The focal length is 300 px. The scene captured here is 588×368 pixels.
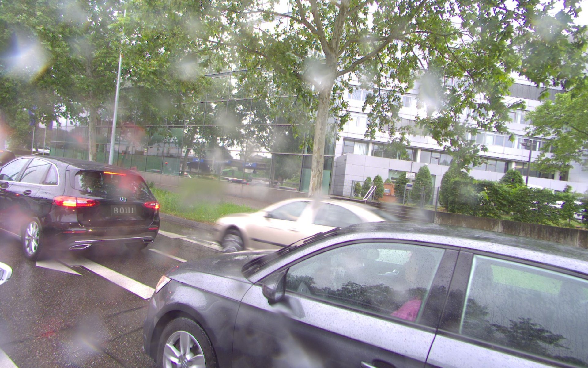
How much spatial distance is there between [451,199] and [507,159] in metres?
38.4

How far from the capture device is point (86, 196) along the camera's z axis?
14.6ft

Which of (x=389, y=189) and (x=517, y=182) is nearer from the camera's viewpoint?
(x=517, y=182)

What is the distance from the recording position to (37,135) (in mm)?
60041

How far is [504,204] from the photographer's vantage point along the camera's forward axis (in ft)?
48.8

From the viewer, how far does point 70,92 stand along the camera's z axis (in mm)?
16053

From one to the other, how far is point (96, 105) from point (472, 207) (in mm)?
21224

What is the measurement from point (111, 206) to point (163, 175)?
84.1 feet

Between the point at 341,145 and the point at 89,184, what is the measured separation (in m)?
40.6

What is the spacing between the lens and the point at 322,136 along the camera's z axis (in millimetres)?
9766

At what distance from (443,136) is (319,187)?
393 cm

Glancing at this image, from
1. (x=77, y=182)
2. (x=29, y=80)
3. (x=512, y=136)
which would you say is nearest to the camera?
(x=77, y=182)

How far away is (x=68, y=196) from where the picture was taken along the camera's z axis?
14.4ft

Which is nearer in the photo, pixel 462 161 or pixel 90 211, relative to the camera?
pixel 90 211

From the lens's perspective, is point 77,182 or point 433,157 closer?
point 77,182

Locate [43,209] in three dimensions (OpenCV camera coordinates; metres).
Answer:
(-3.56, 0.24, 4.28)

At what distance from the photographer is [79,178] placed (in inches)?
179

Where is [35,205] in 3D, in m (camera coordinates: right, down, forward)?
(-3.66, 0.18, 4.26)

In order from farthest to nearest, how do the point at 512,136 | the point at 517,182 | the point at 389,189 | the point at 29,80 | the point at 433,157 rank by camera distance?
the point at 433,157 → the point at 389,189 → the point at 29,80 → the point at 517,182 → the point at 512,136

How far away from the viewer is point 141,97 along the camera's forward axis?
17065 mm

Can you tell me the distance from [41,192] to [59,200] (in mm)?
369

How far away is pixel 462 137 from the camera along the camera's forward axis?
8.16 metres

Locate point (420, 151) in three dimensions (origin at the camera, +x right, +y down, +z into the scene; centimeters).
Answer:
(1868, -591, 4498)
